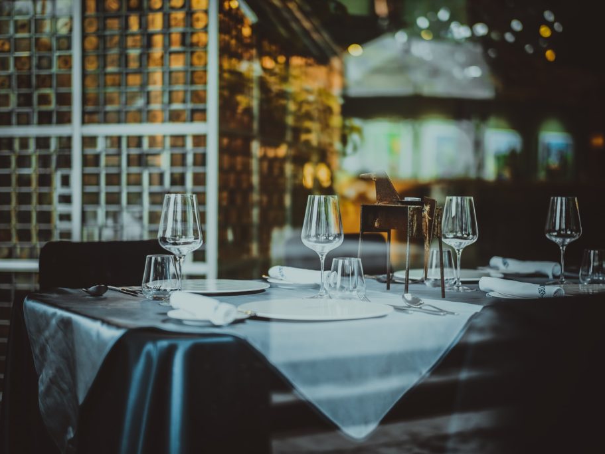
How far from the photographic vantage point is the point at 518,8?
7245mm

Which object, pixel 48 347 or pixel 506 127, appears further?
pixel 506 127

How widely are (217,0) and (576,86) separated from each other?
18.1 ft

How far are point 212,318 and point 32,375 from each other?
0.60 meters

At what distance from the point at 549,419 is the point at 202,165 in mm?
2423

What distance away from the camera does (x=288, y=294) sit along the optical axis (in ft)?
4.70

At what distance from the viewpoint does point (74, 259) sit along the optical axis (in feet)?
5.80

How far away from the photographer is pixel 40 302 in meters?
1.28

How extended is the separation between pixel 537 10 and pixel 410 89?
160 centimetres

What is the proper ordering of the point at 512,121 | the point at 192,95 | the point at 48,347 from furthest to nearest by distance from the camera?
the point at 512,121, the point at 192,95, the point at 48,347

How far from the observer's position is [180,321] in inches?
42.1

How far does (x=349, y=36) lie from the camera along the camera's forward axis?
7.60 metres

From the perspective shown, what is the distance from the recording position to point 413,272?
5.93 ft

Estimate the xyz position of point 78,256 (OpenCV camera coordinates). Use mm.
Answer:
(-600, 80, 1776)

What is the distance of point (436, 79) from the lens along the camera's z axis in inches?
296

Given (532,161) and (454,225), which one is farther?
(532,161)

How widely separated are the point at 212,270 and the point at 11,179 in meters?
1.06

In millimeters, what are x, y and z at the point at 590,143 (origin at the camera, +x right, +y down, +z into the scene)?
(3218, -927, 7322)

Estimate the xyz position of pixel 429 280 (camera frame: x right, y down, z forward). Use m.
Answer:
(0.31, 0.13, 1.59)

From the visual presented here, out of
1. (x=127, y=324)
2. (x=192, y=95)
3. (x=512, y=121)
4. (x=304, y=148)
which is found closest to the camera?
(x=127, y=324)

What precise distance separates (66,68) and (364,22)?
196 inches

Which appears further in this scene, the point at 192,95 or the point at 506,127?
the point at 506,127

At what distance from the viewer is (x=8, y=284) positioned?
314cm
